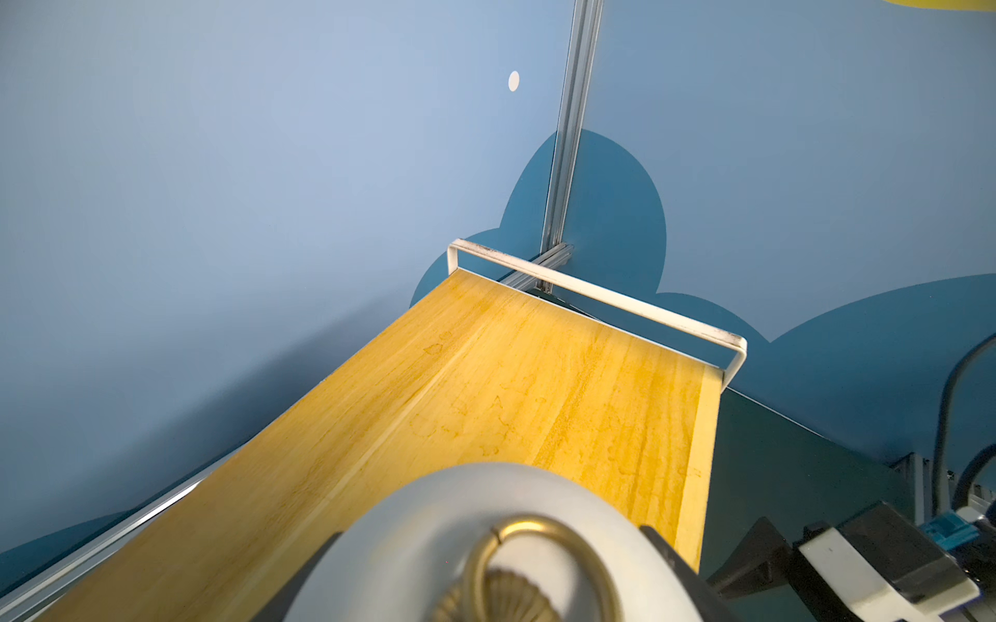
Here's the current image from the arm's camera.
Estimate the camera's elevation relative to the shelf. 6.2 in
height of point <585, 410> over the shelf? 0.0 in
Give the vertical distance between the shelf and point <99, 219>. 1.0 in
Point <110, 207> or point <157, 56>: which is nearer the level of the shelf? Point <110, 207>
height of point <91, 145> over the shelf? 2.8 in
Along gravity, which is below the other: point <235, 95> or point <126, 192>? Point <126, 192>
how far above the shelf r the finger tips 2.2 in
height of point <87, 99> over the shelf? 3.9 in
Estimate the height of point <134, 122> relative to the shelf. 3.2 in
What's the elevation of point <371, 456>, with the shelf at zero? 0.0 in
